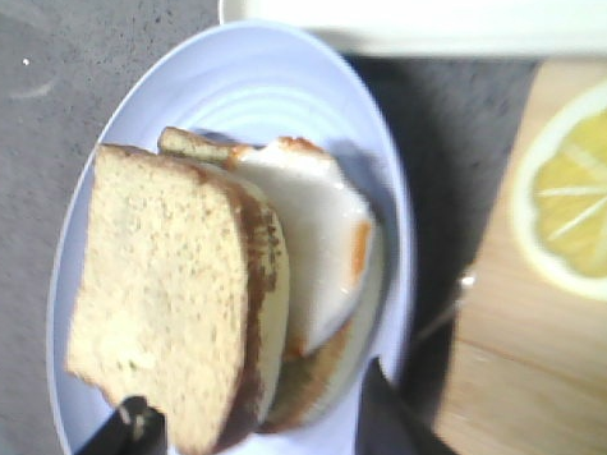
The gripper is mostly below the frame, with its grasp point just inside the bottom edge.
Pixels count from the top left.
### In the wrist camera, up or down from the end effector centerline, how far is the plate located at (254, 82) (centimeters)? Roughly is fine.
up by 5

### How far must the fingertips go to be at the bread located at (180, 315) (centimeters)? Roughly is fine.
10

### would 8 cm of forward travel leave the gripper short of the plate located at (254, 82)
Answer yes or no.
Yes

